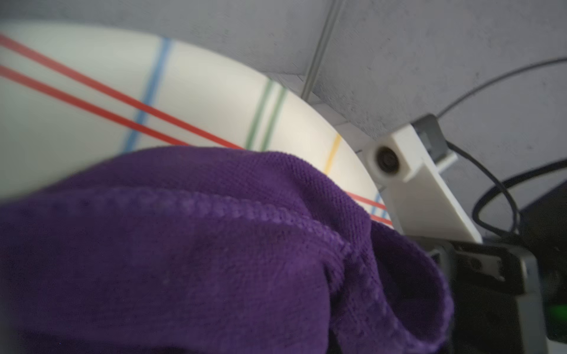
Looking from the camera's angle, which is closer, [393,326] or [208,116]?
[393,326]

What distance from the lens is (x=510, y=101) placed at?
43.8 cm

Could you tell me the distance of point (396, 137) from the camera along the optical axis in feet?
0.385

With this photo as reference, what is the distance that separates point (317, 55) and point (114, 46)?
2.477 feet

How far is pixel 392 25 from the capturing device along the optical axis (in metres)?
0.541

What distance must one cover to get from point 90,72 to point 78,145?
0.072ft

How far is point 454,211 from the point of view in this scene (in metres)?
0.124

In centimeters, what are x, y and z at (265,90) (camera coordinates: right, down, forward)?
(-1.0, -3.9, 8.9)

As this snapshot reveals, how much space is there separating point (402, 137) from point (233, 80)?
0.097 m

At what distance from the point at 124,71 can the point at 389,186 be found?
5.81 inches

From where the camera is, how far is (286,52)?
2.107 feet

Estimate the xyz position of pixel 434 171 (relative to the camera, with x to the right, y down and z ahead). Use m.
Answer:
(0.088, -0.007, 0.119)

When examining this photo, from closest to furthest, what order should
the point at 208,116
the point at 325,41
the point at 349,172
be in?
the point at 208,116 < the point at 349,172 < the point at 325,41

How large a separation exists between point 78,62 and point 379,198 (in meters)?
0.145

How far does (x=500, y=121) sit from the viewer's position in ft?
1.508

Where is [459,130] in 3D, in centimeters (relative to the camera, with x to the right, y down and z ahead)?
(44.9, -13.3, 52.0)

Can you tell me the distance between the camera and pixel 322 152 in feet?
0.332

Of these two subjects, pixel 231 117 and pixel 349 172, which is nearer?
pixel 231 117

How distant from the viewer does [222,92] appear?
0.081 metres

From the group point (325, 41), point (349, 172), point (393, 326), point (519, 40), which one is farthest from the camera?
point (325, 41)

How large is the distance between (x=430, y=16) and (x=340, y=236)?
661 millimetres

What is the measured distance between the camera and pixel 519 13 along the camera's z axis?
1.273 ft
